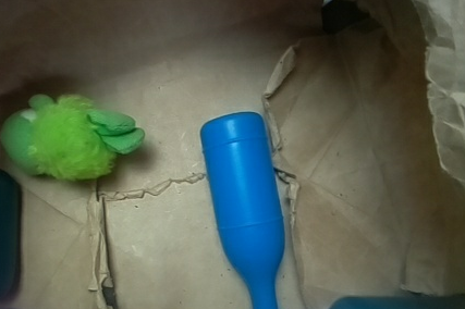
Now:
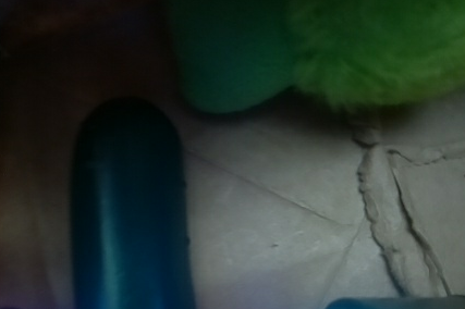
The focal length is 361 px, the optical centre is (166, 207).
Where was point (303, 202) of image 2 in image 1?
[65, 213]
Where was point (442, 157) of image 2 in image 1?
[125, 197]
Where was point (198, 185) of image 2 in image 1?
[26, 203]
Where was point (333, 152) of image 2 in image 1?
[80, 193]
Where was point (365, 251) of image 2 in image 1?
[87, 235]
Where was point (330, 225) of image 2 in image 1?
[75, 223]
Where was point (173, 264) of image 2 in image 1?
[2, 234]
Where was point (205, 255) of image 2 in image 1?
[25, 233]
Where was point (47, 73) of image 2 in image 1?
out of view
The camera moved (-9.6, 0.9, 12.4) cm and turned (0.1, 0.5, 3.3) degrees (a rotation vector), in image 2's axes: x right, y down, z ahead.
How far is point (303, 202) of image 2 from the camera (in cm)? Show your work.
Same point in image 1: (65, 213)
Lens distortion: small
Without the rotation = (65, 213) rotated by (-0.1, -0.5, -3.3) degrees = (62, 220)
Parallax in x = 62 - 303 = -241 px
Pixels from centre = 62 - 166 = -104 px
Depth = (focal length * move right - pixels from centre * move ahead) / parallax = (361 * (-9.6) - (-104) * 12.4) / (-241) = (-3465.6 - (-1289.6)) / (-241) = -2176 / (-241) = 9.0 cm
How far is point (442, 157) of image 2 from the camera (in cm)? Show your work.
Same point in image 1: (125, 197)
Lens distortion: too large to triangulate
Estimated depth: about 8.7 cm
